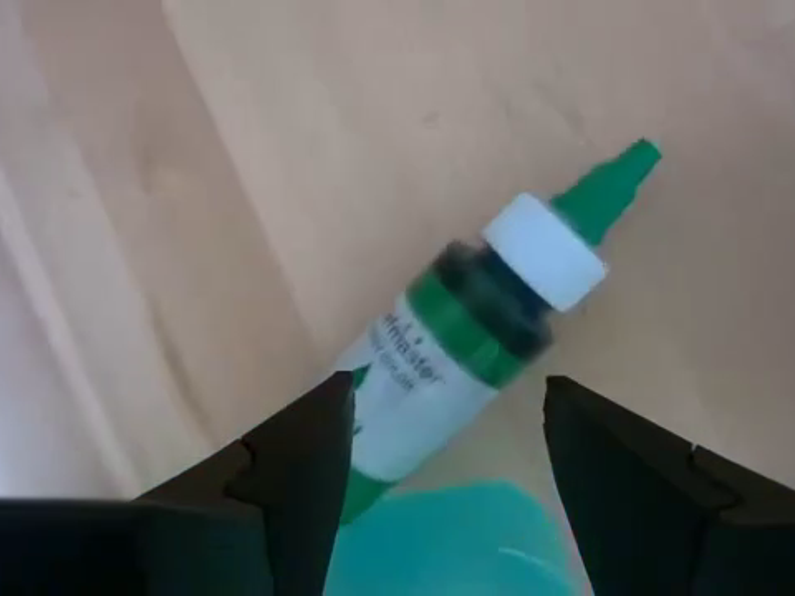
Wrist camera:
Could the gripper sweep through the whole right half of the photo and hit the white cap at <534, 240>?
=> yes
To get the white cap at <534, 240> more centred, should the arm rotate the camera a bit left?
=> no
